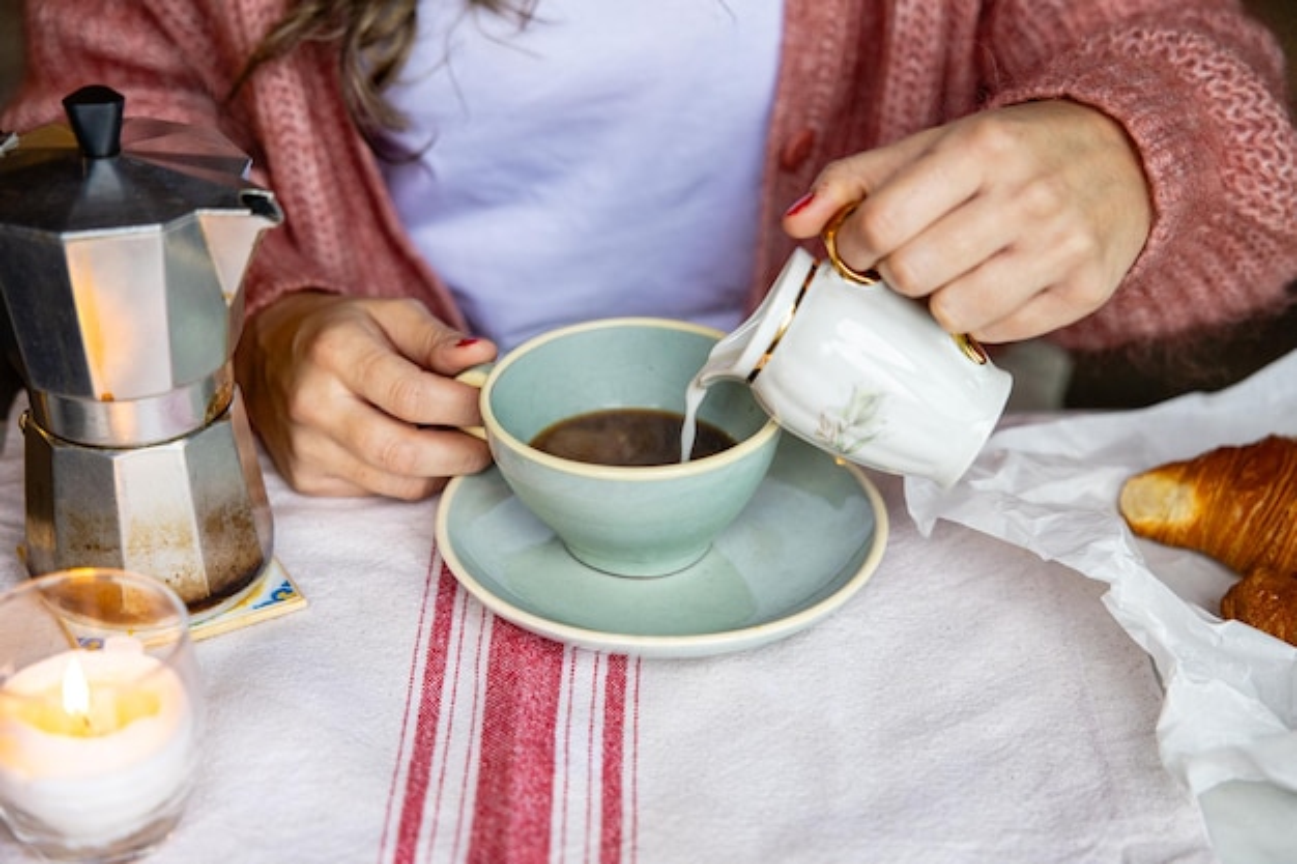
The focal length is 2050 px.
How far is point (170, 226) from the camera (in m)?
0.641
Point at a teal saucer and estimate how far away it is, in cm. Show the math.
Position in the image: (695, 601)
Opposite edges: (458, 577), (881, 552)
Size in pixels = sqrt((881 - 458)^2 + (577 - 552)^2) = 424 px
Physical size: about 15.3 cm
Distance = focal length * physical size / size in pixels = 2050 * 15.3 / 424 = 74.0 cm
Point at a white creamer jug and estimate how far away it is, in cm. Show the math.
Position in the image: (865, 371)
Opposite edges: (748, 318), (989, 429)
Size in pixels = sqrt((989 - 748)^2 + (429 - 318)^2) = 265 px
Physical size: about 8.9 cm
Distance = focal length * physical size / size in pixels = 2050 * 8.9 / 265 = 68.8 cm
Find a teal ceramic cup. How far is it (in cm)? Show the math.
Position in the image: (624, 494)
Opposite edges: (502, 359), (734, 519)
Size in pixels = sqrt((734 - 502)^2 + (519 - 359)^2) = 282 px
Physical size: about 10.0 cm
Distance = focal length * physical size / size in pixels = 2050 * 10.0 / 282 = 72.7 cm
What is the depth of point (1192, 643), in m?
0.686
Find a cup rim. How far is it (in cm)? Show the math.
Position in the image: (614, 469)
Opposite edges: (483, 388), (769, 440)
Size in pixels = sqrt((769 - 483)^2 + (440 - 388)^2) = 291 px
Physical size: about 10.0 cm
Distance = focal length * physical size / size in pixels = 2050 * 10.0 / 291 = 70.4 cm
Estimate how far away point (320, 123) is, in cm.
90.4
